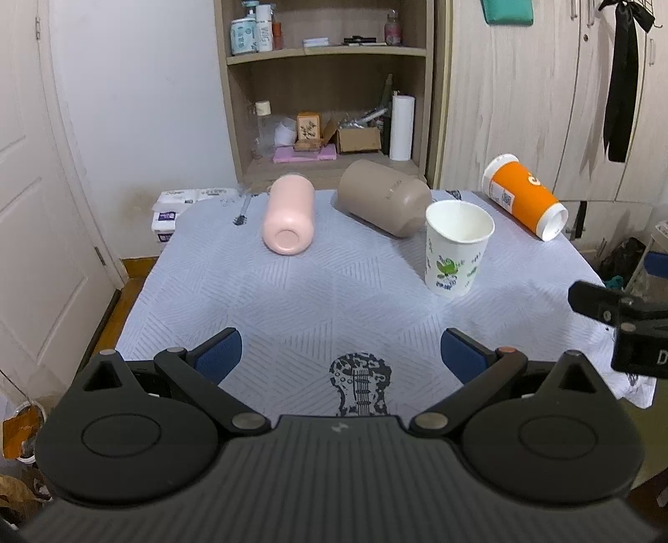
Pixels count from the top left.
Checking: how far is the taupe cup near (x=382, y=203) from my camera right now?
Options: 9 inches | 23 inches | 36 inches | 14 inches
14 inches

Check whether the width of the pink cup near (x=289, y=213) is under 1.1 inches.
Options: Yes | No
No

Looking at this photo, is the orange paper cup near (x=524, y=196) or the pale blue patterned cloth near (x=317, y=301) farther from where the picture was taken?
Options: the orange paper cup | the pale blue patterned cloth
the orange paper cup

